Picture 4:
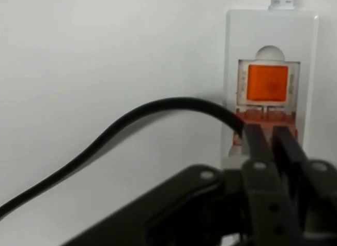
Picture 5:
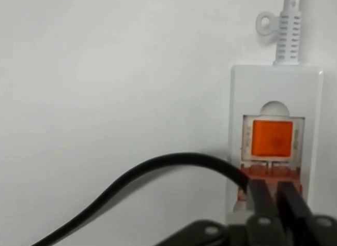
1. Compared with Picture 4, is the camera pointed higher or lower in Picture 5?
Higher.
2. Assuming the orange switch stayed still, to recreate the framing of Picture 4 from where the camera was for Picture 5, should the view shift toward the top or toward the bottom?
Toward the bottom.
